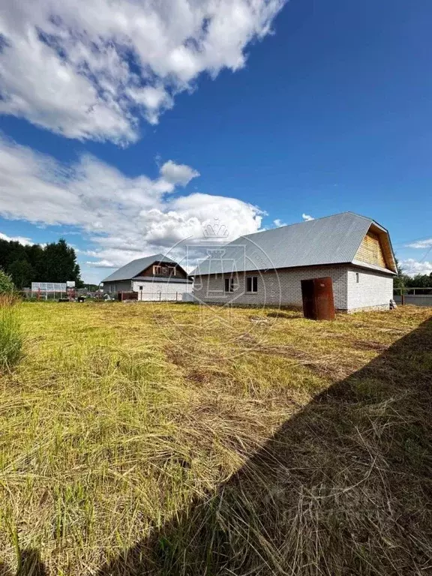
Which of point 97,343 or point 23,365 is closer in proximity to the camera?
point 23,365

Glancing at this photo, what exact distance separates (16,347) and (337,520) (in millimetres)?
4003

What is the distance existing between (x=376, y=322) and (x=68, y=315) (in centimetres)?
1130

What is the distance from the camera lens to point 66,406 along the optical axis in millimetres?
2727

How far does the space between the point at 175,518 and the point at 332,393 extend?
7.44 ft

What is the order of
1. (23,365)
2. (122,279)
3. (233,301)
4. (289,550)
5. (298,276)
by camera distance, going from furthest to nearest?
(122,279) > (233,301) > (298,276) > (23,365) > (289,550)

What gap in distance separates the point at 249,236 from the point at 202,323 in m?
13.1

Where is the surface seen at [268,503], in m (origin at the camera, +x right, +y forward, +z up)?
(0.31, 1.67, -1.27)

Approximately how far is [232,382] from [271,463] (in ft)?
5.31

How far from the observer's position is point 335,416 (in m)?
2.69

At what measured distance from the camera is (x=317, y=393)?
3225mm

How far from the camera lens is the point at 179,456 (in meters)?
2.06

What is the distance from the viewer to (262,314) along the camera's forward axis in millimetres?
11484

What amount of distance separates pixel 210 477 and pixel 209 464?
4.9 inches

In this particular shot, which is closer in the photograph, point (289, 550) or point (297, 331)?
point (289, 550)

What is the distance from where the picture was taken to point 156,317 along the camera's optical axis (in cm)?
1072

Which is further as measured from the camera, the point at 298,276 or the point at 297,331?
the point at 298,276

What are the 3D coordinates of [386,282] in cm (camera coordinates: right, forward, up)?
(1024, 1709, 34)

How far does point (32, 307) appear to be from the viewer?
1466 centimetres

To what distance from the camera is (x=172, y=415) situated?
8.83ft

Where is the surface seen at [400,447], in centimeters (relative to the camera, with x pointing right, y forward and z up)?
(144, 223, -125)

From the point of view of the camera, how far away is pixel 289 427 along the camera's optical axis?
250cm

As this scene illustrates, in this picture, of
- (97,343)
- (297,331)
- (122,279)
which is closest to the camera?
(97,343)
